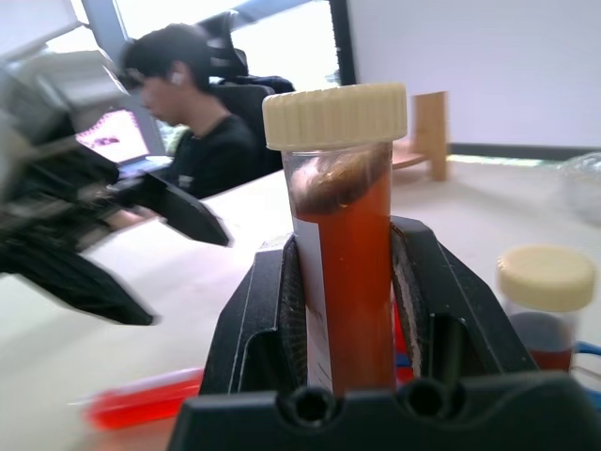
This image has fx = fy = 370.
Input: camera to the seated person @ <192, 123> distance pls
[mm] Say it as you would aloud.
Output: One thousand forty-one millimetres
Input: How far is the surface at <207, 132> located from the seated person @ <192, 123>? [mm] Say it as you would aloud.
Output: Sixty-nine millimetres
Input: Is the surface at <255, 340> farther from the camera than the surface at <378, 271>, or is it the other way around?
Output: The surface at <378, 271>
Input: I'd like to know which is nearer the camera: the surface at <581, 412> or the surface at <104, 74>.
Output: The surface at <581, 412>
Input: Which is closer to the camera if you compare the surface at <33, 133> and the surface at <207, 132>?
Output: The surface at <33, 133>
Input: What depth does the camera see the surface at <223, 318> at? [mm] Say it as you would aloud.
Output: Seventy millimetres
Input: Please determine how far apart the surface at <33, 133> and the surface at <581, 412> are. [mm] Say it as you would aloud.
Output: Two hundred twelve millimetres
